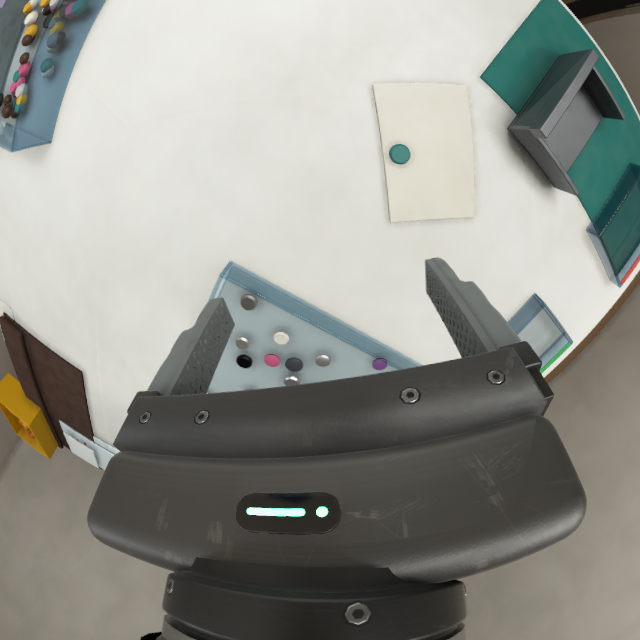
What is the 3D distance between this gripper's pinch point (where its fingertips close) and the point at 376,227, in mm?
238

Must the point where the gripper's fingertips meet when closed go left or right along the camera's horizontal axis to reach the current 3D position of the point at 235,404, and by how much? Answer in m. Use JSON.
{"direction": "left", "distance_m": 0.023}

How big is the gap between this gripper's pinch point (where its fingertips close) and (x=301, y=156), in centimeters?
23.9

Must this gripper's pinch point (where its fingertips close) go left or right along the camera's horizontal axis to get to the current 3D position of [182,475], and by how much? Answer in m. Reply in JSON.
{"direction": "left", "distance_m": 0.032}

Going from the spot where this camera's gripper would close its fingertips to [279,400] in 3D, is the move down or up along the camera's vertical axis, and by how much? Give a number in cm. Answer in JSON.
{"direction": "down", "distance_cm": 3.3}

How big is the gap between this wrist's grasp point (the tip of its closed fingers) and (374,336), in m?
0.315

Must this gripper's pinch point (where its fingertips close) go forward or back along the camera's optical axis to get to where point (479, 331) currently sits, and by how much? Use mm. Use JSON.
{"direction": "back", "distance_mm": 65}

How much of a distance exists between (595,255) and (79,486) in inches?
105.54

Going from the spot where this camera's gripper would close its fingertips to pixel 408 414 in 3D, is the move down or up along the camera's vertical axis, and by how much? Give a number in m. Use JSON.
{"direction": "down", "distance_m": 0.034}

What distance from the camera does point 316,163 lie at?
0.309 m

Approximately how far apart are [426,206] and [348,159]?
114 millimetres

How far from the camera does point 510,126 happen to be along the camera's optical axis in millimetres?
248

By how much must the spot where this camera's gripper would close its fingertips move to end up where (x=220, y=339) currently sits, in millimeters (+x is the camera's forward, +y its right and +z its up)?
(-9, -54, -25)

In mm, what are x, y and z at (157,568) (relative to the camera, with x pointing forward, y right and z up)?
(1166, -1088, -1664)

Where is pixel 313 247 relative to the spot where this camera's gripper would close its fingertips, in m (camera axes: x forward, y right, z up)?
(0.221, -0.011, 0.082)

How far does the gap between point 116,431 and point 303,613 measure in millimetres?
1025

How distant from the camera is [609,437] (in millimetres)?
936

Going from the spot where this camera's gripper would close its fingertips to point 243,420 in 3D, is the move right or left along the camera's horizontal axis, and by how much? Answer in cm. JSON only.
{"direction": "left", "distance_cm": 2.0}

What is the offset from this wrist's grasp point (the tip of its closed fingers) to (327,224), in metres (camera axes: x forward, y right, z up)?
(0.202, 0.008, 0.109)

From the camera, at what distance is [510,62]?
0.647 ft
